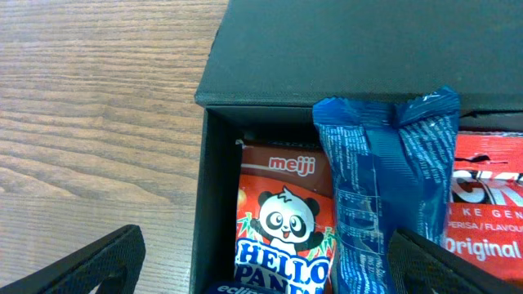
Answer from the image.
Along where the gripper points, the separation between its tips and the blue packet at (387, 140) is 2 cm.
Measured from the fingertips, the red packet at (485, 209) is 11 cm away.
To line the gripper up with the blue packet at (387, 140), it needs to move 5 cm right.
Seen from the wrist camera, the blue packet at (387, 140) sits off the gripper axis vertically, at 3 cm up.
